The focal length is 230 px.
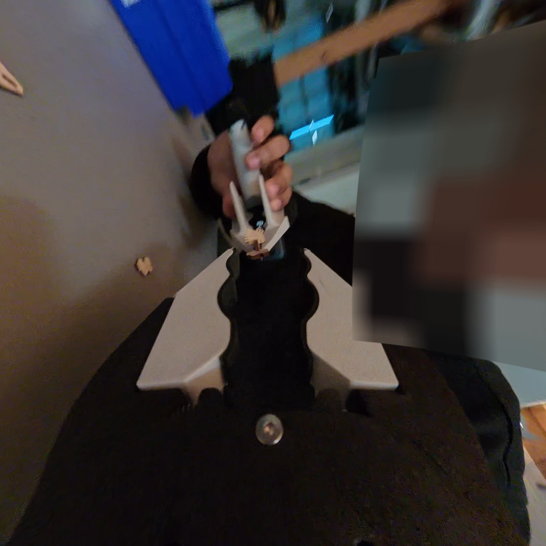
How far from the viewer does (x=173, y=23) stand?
0.287 metres

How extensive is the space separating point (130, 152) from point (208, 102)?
0.654ft

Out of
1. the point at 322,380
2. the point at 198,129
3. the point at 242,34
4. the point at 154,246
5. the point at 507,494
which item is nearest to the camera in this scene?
the point at 322,380

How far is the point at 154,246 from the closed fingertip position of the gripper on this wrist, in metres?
0.127

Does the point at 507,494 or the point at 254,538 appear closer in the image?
the point at 254,538

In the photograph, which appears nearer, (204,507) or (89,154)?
(204,507)

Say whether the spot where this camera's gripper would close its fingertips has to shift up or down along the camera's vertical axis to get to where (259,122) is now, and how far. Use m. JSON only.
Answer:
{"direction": "up", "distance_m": 0.133}

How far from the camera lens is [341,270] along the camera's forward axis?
38.4 centimetres

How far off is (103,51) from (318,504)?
1.222 ft

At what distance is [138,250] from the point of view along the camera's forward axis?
0.632 feet

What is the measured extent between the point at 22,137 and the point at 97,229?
0.191 feet

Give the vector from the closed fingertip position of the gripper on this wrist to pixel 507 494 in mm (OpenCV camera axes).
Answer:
(248, 248, 89)

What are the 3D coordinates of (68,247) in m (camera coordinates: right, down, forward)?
(-0.121, -0.015, 0.136)

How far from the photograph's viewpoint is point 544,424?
2.728 meters

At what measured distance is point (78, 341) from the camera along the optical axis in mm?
125

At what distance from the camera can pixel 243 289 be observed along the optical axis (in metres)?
0.364

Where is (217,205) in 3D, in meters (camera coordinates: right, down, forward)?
(-0.085, -0.104, 0.354)

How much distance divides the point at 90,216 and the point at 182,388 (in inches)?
6.09

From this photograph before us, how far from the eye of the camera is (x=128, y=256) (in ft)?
0.588

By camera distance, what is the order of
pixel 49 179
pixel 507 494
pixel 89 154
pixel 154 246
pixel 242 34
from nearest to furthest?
pixel 49 179
pixel 89 154
pixel 154 246
pixel 507 494
pixel 242 34

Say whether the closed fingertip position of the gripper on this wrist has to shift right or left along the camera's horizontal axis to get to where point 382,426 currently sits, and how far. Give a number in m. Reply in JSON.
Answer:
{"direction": "right", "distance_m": 0.024}

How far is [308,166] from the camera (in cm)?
352.9

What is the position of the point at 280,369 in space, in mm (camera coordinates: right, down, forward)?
(9, 123, 290)

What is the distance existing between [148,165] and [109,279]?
0.500 feet

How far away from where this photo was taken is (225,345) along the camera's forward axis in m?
0.073

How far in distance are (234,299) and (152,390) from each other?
0.181 ft
